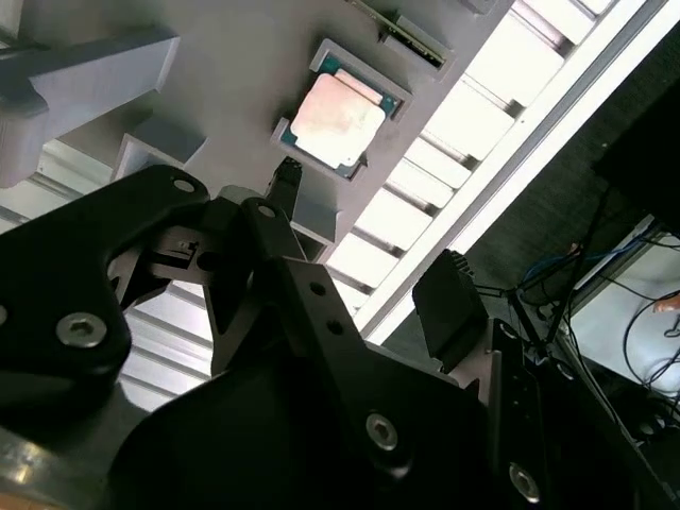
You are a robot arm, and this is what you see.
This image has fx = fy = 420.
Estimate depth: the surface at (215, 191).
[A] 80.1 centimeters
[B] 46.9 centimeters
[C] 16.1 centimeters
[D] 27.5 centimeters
[D] 27.5 centimeters
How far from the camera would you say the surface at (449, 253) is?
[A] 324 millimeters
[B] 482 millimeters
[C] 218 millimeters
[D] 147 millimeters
[D] 147 millimeters
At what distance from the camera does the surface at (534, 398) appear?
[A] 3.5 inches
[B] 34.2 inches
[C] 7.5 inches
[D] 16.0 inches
[A] 3.5 inches
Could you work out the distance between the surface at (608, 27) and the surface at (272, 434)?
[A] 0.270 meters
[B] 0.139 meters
[A] 0.270 meters
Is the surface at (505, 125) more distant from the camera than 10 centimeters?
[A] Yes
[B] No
[A] Yes
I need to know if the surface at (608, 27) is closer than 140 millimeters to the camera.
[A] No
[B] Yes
[A] No
